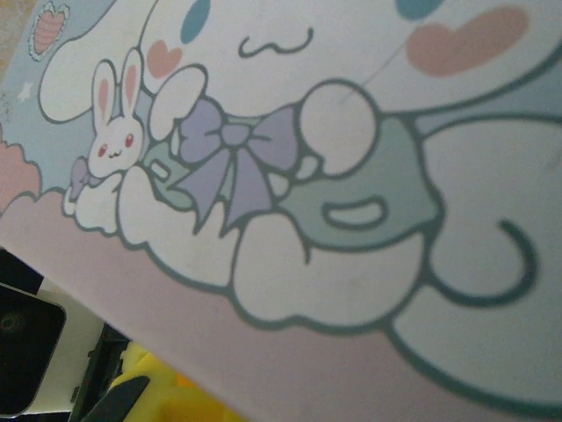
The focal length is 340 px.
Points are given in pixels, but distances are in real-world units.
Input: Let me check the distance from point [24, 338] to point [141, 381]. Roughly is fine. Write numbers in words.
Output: eleven centimetres
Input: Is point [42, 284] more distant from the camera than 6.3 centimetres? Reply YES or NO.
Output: YES
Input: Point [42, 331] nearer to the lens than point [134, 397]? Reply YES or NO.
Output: NO
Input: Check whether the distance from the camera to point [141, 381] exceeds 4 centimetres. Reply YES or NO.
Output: YES
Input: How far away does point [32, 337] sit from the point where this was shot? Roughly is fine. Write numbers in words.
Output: thirteen centimetres
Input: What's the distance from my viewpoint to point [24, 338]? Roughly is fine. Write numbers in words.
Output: thirteen centimetres
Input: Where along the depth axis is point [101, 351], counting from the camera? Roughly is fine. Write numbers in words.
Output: fifteen centimetres
